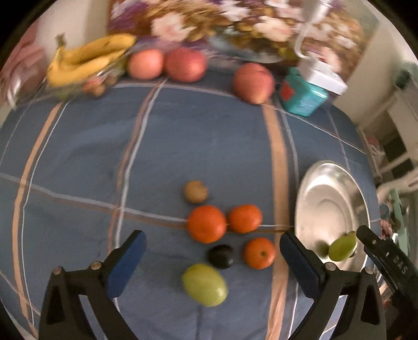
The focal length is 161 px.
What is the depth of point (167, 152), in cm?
20.1
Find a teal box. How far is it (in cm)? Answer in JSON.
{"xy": [303, 98], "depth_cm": 24.7}
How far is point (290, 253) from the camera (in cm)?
8.7
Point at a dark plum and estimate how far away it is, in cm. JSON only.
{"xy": [221, 257], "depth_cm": 15.6}
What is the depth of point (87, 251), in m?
0.14
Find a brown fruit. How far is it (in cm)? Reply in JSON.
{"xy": [196, 192], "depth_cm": 17.2}
